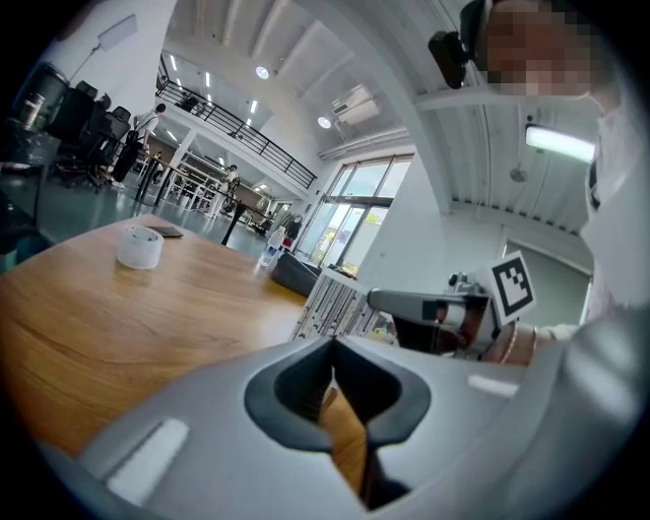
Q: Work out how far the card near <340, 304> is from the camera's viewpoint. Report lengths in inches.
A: 7 inches
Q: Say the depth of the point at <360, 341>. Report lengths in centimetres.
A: 9 centimetres
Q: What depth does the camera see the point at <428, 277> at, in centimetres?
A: 228 centimetres
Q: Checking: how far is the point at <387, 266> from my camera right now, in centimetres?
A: 285 centimetres
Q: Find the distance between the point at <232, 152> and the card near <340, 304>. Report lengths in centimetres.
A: 635 centimetres
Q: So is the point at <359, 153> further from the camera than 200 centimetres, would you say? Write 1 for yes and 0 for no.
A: 1
